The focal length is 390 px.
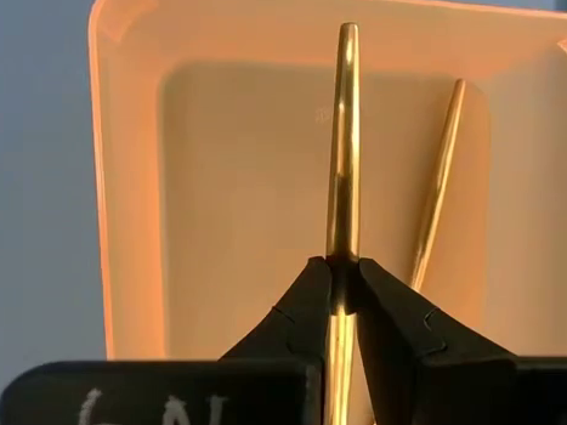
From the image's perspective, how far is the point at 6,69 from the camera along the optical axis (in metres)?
0.172

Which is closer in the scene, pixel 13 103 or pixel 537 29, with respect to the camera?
pixel 537 29

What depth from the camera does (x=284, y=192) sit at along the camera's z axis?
0.634 feet

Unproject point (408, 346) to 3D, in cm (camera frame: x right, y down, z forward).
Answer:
(2.1, 2.2, 6.3)

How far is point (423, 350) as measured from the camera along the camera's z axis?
0.061 meters

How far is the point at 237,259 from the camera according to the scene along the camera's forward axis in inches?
7.60

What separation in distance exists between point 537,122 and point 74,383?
0.204 meters

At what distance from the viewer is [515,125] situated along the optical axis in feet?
0.632

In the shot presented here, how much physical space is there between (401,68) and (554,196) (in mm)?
92

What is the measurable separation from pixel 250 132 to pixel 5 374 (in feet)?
0.511

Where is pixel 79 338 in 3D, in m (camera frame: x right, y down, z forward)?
(-0.094, 0.058, 0.189)

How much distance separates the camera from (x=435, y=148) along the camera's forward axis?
7.89 inches

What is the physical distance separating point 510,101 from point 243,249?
0.156 meters

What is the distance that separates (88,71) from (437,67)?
0.522 feet

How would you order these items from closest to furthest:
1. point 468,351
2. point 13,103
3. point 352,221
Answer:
point 468,351, point 352,221, point 13,103

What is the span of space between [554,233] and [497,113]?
0.072 m

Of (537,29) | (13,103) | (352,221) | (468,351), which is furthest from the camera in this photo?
(13,103)

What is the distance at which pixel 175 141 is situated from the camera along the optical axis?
0.183 metres

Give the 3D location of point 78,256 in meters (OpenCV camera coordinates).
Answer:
(-0.092, 0.020, 0.185)

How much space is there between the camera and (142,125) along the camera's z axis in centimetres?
17.6

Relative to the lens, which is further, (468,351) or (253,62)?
(253,62)

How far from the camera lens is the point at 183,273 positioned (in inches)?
7.47

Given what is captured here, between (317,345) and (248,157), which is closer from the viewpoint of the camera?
(317,345)
